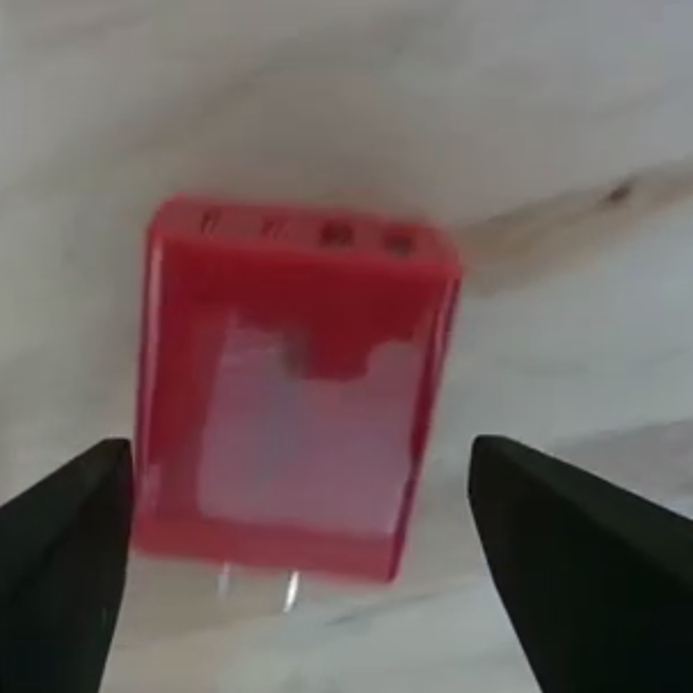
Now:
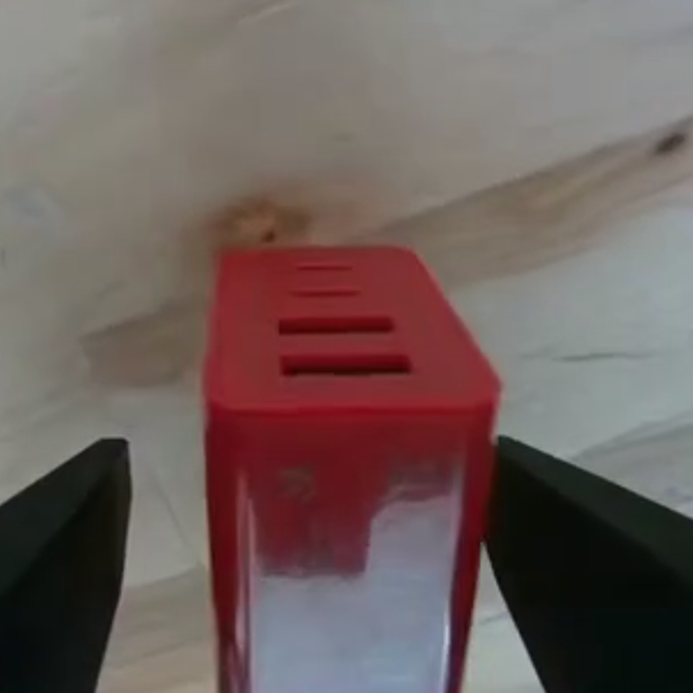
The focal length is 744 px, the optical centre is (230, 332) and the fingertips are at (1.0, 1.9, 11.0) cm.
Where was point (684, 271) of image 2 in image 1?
[631, 300]
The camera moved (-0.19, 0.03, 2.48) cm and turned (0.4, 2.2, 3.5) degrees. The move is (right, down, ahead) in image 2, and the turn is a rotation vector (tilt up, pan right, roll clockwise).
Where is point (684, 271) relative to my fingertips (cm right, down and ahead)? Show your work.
In image 1: (631, 300)
Lens distortion: small
Without the rotation = (631, 300) rotated by (-0.4, -2.2, -3.5) degrees = (592, 283)
Shift in x = 592 − 684 = -92 px
Pixels from centre = 592 − 230 = 362 px
Depth = (focal length × move right − pixels from centre × move ahead) / shift = (744 × (-0.19) − 362 × 2.48) / (-92) = (-141.36 − 897.76) / (-92) = -1039.12 / (-92) = 11.3 cm
Right of the camera = (x − centre x) × depth / focal length = (684 − 230) × 11.3 / 744 = 6.9 cm
Down from the camera = (y − centre y) × depth / focal length = (271 − 332) × 11.3 / 744 = -0.9 cm
From the fingertips = (right, down, depth) − fingertips = (6.9, -0.9, 11.3) − (1.0, 1.9, 11.0) = (5.9, -2.8, 0.3) cm
Between the fingers? no
